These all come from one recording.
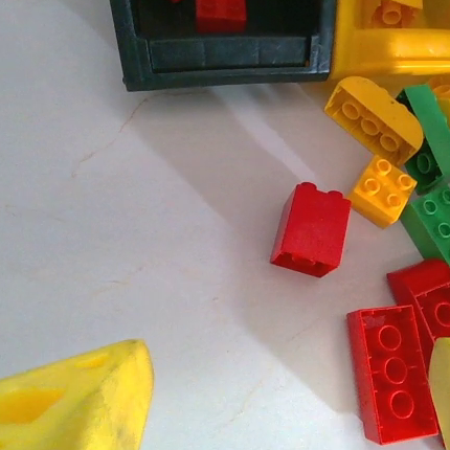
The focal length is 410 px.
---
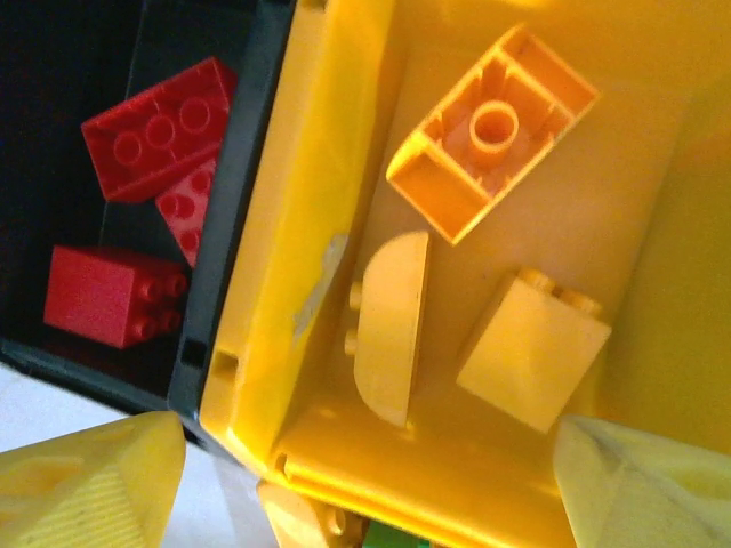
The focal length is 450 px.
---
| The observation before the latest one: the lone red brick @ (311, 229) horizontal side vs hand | right |
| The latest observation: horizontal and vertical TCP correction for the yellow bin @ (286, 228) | 2.0 centimeters left / 3.4 centimeters up |
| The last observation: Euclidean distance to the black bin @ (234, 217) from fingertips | 5.9 centimeters |
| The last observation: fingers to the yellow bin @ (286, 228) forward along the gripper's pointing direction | 3.0 centimeters |
